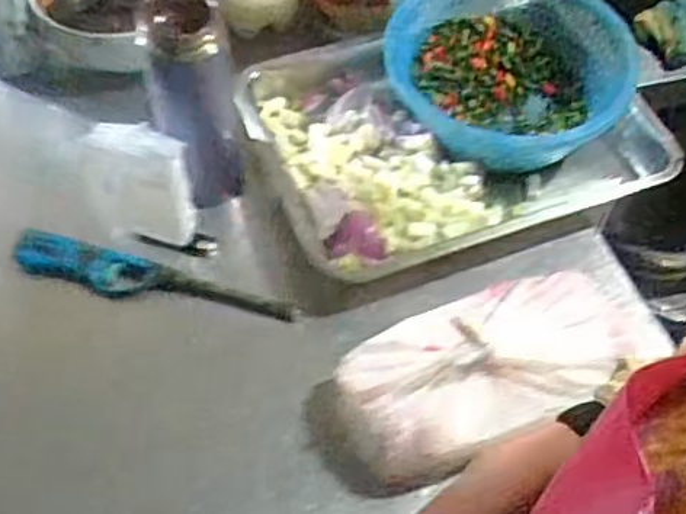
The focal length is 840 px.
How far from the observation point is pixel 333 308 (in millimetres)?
779

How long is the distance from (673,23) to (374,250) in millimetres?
544

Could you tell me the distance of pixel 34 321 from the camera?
0.810 metres

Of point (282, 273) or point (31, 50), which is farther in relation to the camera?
point (31, 50)

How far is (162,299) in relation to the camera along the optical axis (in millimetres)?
798

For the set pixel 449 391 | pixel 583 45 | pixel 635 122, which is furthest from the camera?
pixel 583 45

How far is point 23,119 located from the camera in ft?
2.973

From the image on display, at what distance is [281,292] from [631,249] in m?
0.831

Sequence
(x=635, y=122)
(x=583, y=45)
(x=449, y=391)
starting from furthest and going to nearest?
(x=583, y=45) → (x=635, y=122) → (x=449, y=391)

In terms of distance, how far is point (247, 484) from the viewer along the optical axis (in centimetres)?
68.9

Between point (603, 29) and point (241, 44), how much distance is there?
435 millimetres

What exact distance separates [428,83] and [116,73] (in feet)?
1.128

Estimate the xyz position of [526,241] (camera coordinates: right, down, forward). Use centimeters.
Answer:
(18.0, -1.5, 82.2)

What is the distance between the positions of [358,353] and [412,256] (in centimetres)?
12.5

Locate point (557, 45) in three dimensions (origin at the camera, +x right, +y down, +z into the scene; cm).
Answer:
(25.2, -24.8, 98.1)

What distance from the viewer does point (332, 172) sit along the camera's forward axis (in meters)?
0.833

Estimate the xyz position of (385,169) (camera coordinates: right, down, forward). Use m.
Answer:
(0.042, -0.087, 0.830)

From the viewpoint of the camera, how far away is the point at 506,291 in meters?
0.718

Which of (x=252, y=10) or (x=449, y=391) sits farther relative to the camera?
(x=252, y=10)

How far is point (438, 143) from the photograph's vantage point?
87.3 centimetres

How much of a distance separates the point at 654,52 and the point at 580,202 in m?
0.327

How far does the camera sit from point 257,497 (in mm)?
683

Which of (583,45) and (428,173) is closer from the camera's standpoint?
(428,173)
